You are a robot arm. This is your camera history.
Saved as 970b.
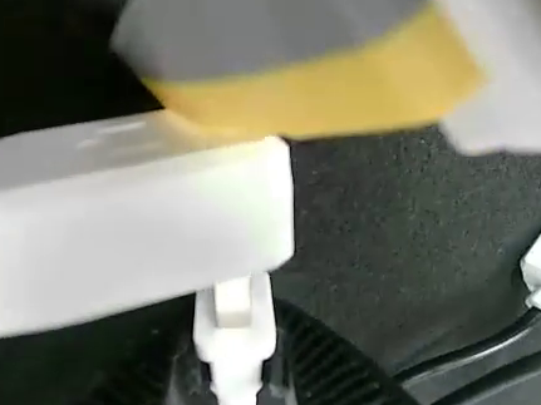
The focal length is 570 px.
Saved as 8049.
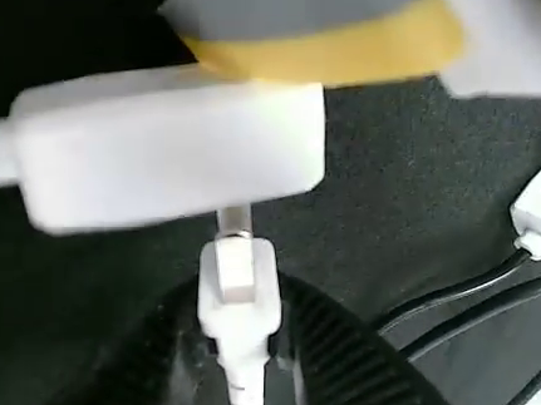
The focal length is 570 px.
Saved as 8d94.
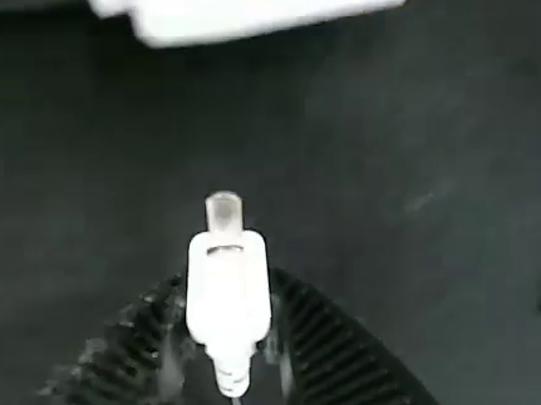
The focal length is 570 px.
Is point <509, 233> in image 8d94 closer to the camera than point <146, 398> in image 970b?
no
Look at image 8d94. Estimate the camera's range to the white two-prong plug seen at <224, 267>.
113 mm
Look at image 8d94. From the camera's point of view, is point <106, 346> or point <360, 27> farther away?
point <360, 27>
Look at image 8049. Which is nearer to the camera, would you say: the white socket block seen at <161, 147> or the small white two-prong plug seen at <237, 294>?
the white socket block
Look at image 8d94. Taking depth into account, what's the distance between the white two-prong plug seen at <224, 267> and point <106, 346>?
26 mm
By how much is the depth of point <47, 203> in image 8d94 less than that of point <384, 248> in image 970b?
40 mm
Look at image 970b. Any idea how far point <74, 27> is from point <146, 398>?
60 mm
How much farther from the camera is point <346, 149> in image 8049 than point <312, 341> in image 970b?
60 mm
